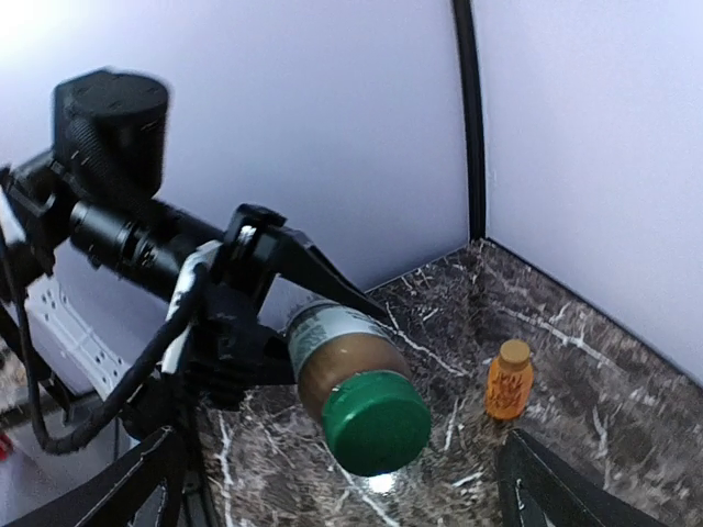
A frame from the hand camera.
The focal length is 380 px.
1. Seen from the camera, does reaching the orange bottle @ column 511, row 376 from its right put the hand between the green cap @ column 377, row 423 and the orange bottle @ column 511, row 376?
No.
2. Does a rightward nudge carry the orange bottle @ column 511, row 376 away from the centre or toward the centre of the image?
Away from the centre.
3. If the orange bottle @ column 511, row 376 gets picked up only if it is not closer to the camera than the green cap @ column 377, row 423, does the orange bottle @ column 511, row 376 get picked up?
Yes.
